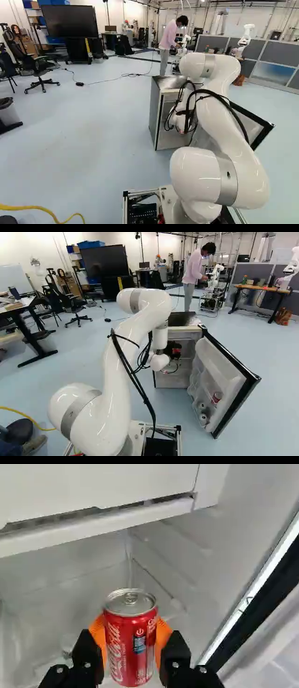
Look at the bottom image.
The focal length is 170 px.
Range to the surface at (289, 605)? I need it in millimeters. 217 millimeters.
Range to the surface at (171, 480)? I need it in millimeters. 203 millimeters.
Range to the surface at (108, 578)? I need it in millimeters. 579 millimeters.
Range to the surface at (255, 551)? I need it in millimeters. 246 millimeters.
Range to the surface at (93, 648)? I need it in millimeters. 132 millimeters.
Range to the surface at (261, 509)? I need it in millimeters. 225 millimeters.
